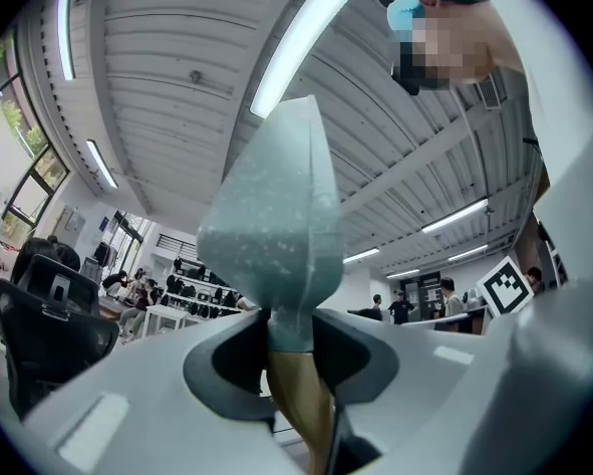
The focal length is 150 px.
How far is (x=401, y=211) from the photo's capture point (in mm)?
2536

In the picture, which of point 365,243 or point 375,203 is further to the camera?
point 365,243

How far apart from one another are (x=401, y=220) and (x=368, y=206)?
0.927 m

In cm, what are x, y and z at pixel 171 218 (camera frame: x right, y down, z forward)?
(-333.6, -50.5, 331.4)

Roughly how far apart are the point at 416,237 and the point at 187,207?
552.5cm

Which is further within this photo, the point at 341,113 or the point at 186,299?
the point at 186,299

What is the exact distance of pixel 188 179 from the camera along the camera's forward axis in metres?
2.180

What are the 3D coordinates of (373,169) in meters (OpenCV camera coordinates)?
(1.071, -0.941, 1.865)

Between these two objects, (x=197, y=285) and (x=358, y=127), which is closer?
(x=358, y=127)

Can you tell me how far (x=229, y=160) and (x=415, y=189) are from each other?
291.9cm

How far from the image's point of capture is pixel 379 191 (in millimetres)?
2045

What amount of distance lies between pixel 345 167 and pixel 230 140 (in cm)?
146.8

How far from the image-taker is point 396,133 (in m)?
1.356

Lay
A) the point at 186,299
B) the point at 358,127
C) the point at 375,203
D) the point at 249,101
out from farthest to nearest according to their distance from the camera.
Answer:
the point at 186,299
the point at 375,203
the point at 358,127
the point at 249,101

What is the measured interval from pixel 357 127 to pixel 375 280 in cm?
515.2

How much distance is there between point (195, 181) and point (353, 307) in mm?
5640

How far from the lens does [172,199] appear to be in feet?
8.802

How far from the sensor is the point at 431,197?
211.3 cm

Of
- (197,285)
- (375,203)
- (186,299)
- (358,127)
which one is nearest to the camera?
(358,127)

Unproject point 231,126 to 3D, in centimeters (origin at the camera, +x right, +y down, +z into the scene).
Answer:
(-63.7, -110.2, 121.8)

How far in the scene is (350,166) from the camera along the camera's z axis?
1863 mm

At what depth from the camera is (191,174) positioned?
2074 mm

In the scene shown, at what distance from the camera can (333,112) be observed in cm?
129.0
